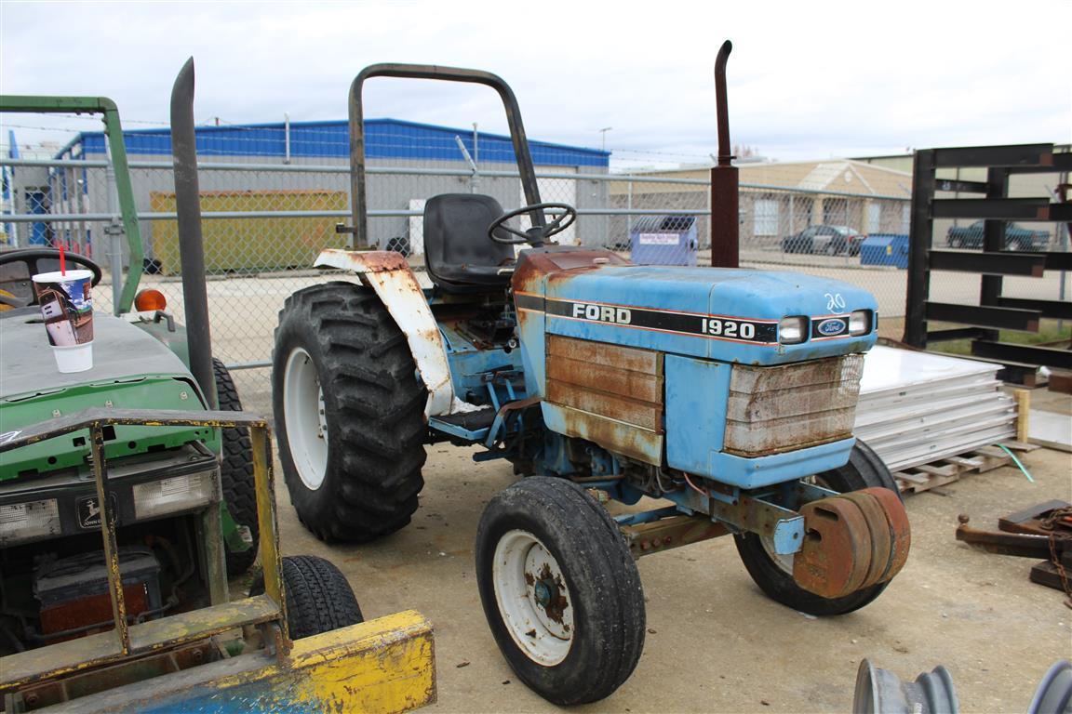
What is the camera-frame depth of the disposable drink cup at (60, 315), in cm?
231.1
